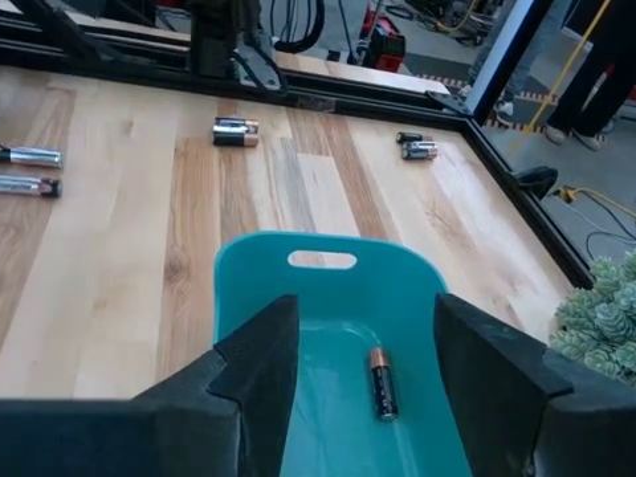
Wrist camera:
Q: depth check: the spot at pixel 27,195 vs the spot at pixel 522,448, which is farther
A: spot at pixel 27,195
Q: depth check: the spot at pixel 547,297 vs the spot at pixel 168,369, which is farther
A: spot at pixel 547,297
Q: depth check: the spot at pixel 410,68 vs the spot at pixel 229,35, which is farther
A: spot at pixel 410,68
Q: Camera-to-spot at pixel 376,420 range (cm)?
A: 28.1
